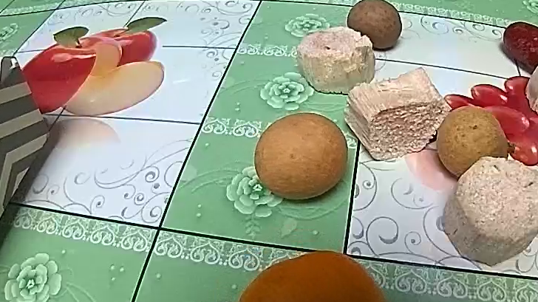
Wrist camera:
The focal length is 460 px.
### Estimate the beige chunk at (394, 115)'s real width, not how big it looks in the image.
approximately 1.2 inches

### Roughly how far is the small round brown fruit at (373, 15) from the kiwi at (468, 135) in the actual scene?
approximately 3.1 inches

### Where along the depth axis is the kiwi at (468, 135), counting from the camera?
approximately 5.2 inches

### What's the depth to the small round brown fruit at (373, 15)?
approximately 7.0 inches

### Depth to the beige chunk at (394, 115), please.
approximately 5.5 inches

